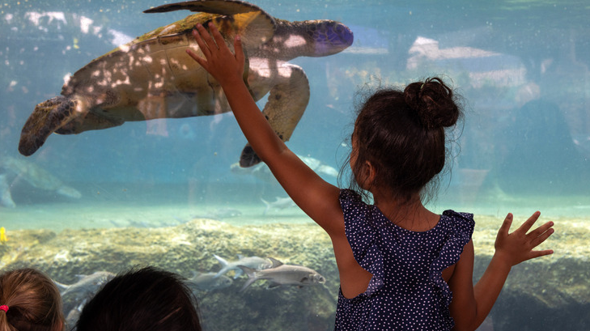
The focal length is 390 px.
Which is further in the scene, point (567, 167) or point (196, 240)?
point (567, 167)

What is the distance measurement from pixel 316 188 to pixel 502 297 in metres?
4.72

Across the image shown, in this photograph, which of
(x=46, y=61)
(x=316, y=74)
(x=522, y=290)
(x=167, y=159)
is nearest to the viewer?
(x=522, y=290)

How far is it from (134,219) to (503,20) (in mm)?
11267

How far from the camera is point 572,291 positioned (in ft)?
14.7

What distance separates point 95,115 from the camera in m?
1.72

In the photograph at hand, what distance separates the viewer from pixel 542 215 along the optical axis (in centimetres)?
804

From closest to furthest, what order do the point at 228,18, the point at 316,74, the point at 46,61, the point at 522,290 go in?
the point at 228,18 < the point at 522,290 < the point at 316,74 < the point at 46,61

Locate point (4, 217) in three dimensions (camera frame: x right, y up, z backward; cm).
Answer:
(-637, -114, -852)

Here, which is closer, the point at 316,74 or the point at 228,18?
the point at 228,18

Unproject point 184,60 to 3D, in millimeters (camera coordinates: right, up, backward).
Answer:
(-450, 427, -1569)

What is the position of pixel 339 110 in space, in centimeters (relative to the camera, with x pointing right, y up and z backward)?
(82, 101, -706)

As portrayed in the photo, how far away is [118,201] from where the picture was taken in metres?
9.80

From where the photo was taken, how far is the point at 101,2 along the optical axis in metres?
8.29

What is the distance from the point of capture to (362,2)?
27.5 ft

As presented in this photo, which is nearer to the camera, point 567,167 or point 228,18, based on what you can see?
point 228,18

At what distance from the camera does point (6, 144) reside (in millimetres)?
9425

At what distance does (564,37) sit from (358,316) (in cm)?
1628

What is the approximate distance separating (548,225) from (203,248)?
429 centimetres

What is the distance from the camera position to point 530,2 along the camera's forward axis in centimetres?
972

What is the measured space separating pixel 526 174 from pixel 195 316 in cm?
3137

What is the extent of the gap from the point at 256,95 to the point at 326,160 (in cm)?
1726

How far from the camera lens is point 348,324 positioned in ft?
3.39
